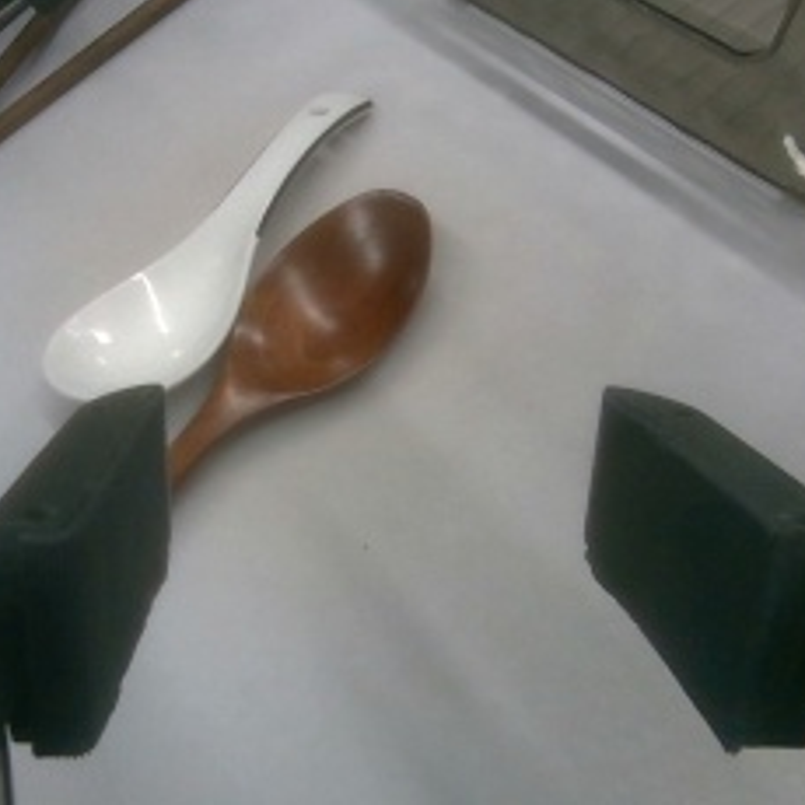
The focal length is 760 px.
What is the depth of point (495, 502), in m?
0.179
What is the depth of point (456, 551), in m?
0.174
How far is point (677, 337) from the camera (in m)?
0.192
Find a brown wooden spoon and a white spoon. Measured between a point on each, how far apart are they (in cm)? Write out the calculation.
Brown wooden spoon: at (334, 292), depth ≈ 19.0 cm
White spoon: at (148, 330), depth ≈ 19.8 cm
Gap across the image ≈ 4.9 cm
Depth gap = 19.8 - 19.0 = 0.8 cm
Total distance = sqrt(gap across the image^2 + depth gap^2) = sqrt(4.9^2 + 0.8^2) = 5.0 cm
